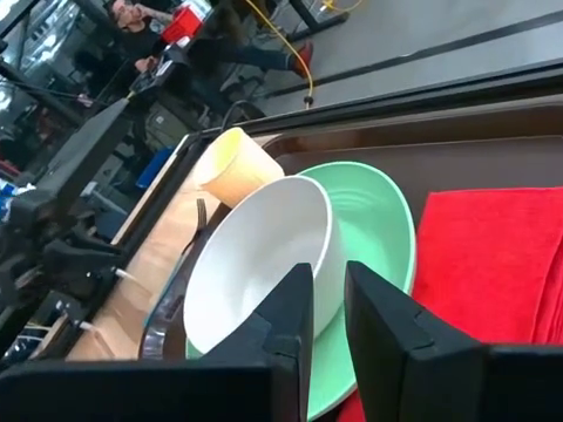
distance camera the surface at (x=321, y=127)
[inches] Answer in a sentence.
The surface at (x=321, y=127) lies at roughly 20.0 in from the camera.
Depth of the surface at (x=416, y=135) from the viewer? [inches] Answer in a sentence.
The surface at (x=416, y=135) has a depth from the camera of 14.5 in.
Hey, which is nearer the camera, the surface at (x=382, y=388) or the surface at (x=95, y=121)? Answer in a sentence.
Of the surface at (x=382, y=388) and the surface at (x=95, y=121), the shallower in depth is the surface at (x=382, y=388).
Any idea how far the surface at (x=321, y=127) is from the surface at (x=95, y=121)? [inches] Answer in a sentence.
The vector from the surface at (x=321, y=127) to the surface at (x=95, y=121) has a length of 38.9 in.
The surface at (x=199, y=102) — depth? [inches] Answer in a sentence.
The estimated depth of the surface at (x=199, y=102) from the camera is 124.9 in.
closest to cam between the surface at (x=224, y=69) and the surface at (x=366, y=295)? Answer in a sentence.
Of the surface at (x=224, y=69) and the surface at (x=366, y=295), the shallower in depth is the surface at (x=366, y=295).
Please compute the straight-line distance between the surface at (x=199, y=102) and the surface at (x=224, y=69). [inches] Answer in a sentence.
Taking depth into account, the surface at (x=199, y=102) and the surface at (x=224, y=69) are 25.7 in apart.
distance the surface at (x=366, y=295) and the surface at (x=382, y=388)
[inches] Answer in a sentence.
The real-world distance between the surface at (x=366, y=295) and the surface at (x=382, y=388) is approximately 0.7 in.
